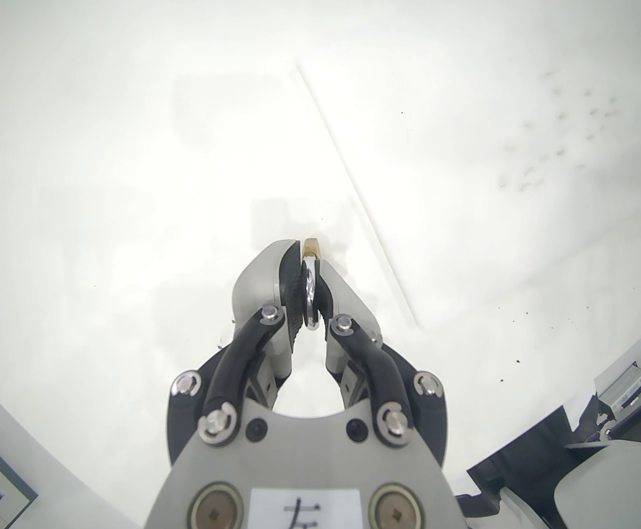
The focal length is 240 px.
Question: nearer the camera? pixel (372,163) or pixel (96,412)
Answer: pixel (372,163)

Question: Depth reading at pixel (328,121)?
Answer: 14.7 cm

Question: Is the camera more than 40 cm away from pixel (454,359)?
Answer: nope

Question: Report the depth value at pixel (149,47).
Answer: 13.1 cm

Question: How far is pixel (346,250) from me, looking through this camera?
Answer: 16.6 cm

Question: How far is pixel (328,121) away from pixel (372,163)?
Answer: 3.7 cm

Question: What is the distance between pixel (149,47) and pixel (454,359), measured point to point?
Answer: 30.4 cm

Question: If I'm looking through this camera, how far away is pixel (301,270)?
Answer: 11.2 cm

